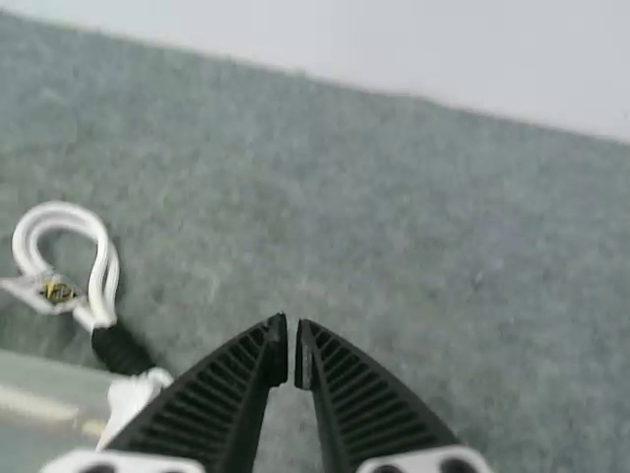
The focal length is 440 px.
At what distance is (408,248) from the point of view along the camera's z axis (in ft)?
0.931

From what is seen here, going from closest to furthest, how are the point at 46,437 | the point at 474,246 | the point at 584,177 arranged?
the point at 46,437
the point at 474,246
the point at 584,177

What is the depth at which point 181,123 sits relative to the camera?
32.1cm

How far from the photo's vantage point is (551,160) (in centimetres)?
37.0

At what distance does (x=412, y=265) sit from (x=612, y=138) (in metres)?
0.281

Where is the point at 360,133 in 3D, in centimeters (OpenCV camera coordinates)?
(2.9, -8.1, 34.7)

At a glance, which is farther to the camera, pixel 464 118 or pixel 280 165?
pixel 464 118

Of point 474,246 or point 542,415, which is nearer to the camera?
point 542,415

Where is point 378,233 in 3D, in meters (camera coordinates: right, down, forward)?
(0.035, -0.003, 0.288)

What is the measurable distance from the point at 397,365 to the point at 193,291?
118 millimetres

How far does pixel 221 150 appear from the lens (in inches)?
12.24

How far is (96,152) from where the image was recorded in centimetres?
29.1

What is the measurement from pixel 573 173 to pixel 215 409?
36.4 cm

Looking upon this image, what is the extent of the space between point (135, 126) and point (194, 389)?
10.34 inches

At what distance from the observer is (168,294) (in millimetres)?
242

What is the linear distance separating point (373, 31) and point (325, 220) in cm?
19.1

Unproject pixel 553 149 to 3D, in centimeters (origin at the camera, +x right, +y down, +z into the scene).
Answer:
(19.7, -7.5, 38.3)

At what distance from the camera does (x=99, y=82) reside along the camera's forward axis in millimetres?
333

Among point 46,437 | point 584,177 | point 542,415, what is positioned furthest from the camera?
point 584,177

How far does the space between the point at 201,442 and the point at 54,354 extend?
173mm

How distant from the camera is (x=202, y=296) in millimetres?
245

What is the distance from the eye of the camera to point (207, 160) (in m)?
0.304

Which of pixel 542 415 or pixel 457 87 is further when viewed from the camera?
pixel 457 87
